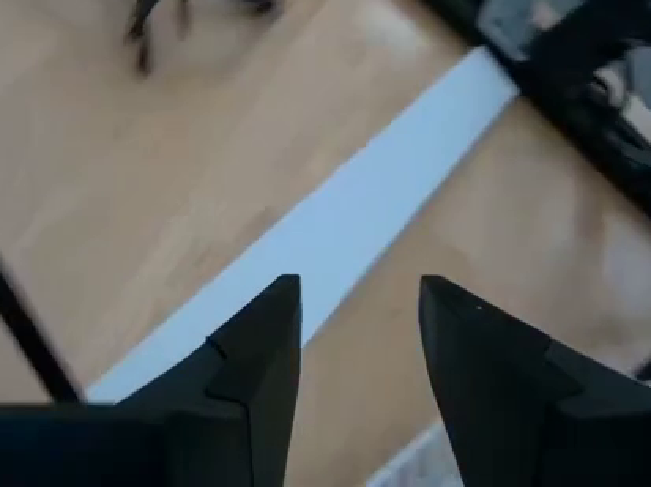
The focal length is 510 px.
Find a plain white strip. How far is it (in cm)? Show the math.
Pixel: (334, 234)
Edge pixels: (282, 219), (348, 293)
Size in the image = sqrt((348 - 282)**2 + (293 - 219)**2) = 99 px
Actual size ~ 5.1 cm
Distance from the camera = focal length * actual size / size in the image = 510 * 5.1 / 99 = 26.3 cm
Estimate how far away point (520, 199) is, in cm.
38.6
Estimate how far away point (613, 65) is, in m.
0.410
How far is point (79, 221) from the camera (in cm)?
20.8
